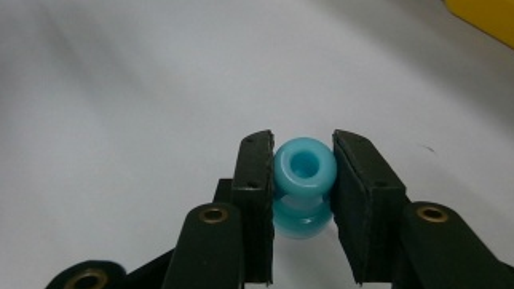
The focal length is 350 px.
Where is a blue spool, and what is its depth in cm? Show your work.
Location: (304, 158)
Endpoints: (304, 138), (304, 237)
Size in the image = 237 - 138 = 99 px
Actual size ≈ 2.7 cm
Distance = focal length × actual size / size in the image = 350 × 2.7 / 99 = 9.5 cm
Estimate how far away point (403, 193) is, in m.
0.074
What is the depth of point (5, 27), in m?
0.238
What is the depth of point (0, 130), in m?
0.192
